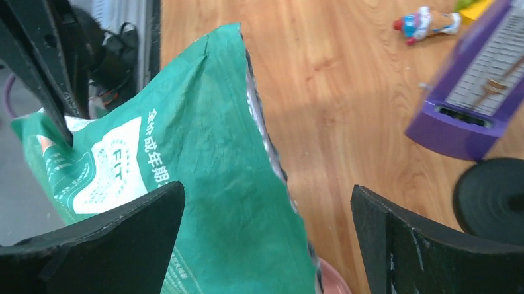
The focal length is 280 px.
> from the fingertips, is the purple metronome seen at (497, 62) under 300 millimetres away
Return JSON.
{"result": true}
